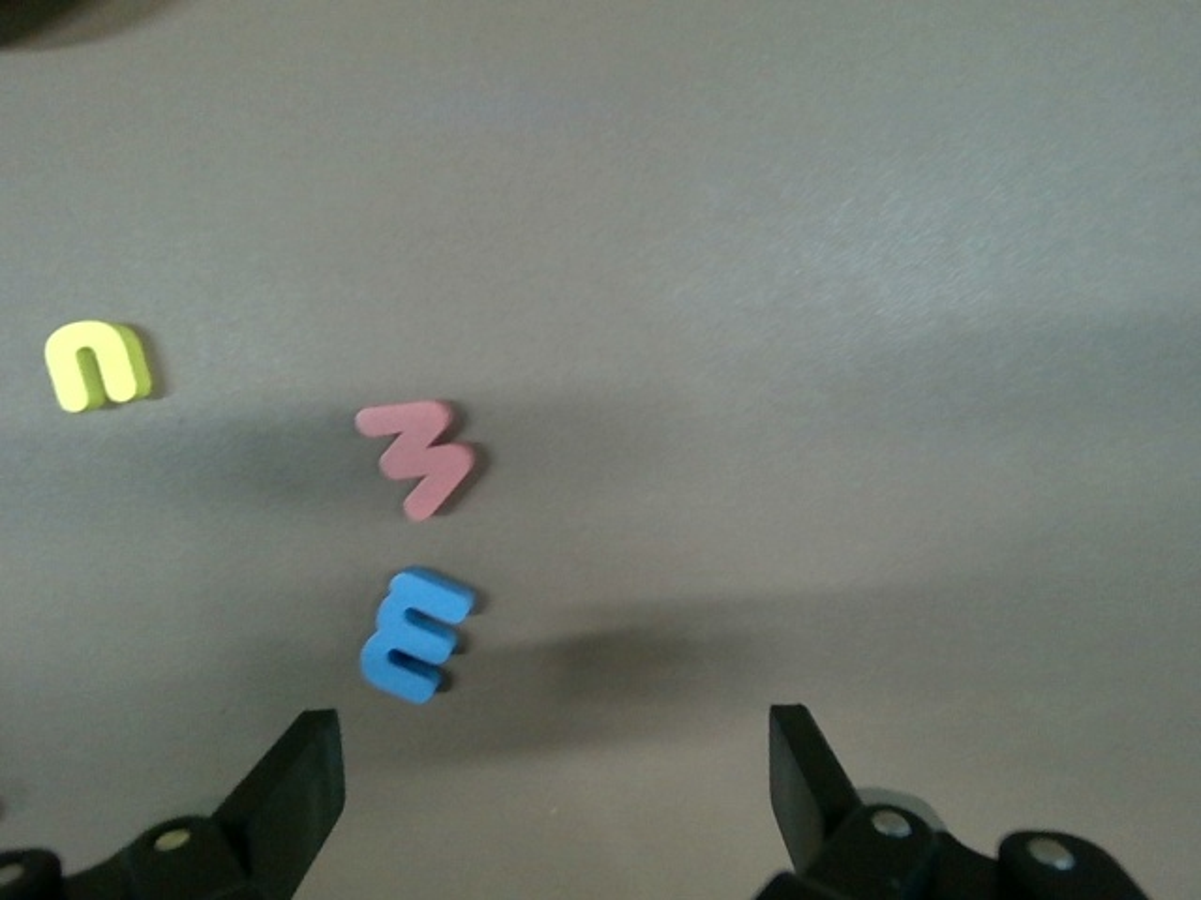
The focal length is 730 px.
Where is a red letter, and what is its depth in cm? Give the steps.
Location: (423, 458)
Edge pixels: (396, 403), (449, 496)
Apparent size = √((449 − 396)² + (496 − 403)²) = 107 px
Physical size ≈ 3.0 cm
Depth = focal length × physical size ÷ apparent size = 730 × 3.0 ÷ 107 = 20.5 cm
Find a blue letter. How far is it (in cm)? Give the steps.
Location: (411, 634)
Edge pixels: (392, 693), (439, 574)
Apparent size = √((439 − 392)² + (693 − 574)²) = 128 px
Physical size ≈ 3.9 cm
Depth = focal length × physical size ÷ apparent size = 730 × 3.9 ÷ 128 = 22.2 cm
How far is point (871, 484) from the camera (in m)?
0.213
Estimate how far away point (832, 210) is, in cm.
20.4
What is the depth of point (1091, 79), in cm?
19.9
